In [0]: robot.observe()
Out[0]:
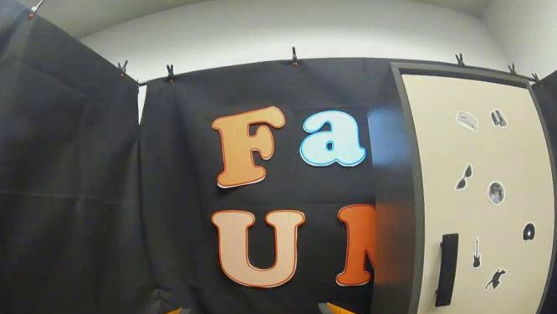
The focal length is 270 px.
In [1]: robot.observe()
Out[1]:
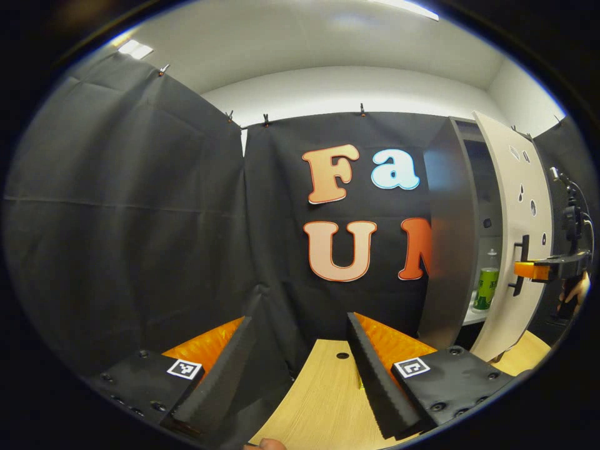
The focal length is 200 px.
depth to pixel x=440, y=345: 395 mm
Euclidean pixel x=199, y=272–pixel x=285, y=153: 818 mm
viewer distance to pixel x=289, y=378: 973 mm
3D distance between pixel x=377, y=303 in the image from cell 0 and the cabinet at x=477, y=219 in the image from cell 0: 440 mm
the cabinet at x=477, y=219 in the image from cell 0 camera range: 357 mm
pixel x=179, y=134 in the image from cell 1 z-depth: 581 mm
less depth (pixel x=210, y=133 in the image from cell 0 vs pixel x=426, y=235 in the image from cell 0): pixel x=426, y=235 in the image from cell 0
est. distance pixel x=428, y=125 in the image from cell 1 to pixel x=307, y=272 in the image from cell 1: 1161 mm
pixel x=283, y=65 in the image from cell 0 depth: 1128 mm
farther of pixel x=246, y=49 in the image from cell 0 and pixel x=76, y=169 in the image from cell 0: pixel x=246, y=49 in the image from cell 0
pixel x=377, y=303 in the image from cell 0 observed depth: 617 mm
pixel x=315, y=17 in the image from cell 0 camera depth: 1477 mm
